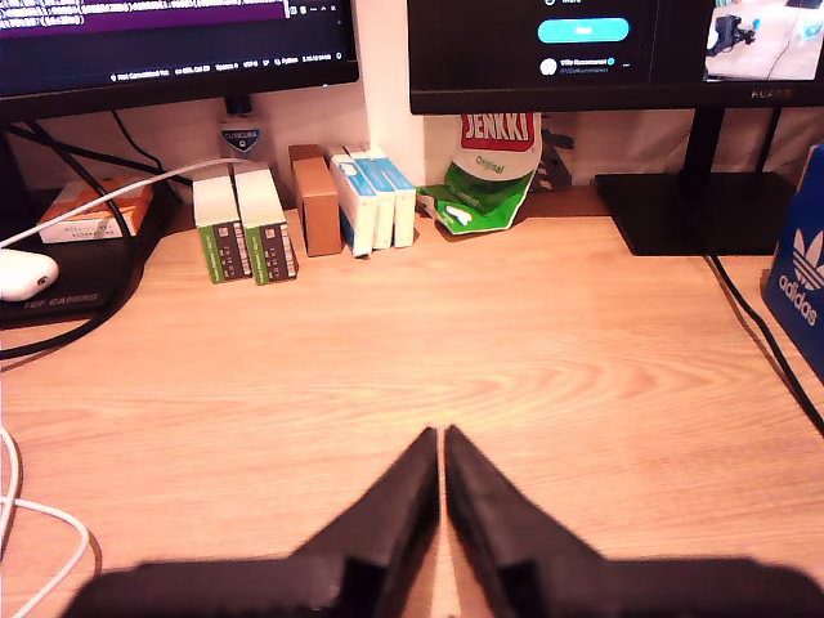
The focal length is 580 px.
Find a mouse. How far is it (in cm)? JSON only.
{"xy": [21, 273], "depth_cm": 41.6}
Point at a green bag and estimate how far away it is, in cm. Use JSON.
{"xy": [484, 179], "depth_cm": 57.2}
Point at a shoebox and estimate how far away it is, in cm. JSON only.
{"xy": [800, 277], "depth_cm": 36.9}
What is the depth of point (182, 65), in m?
0.439
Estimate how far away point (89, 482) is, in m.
0.292
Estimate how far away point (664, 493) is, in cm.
27.5
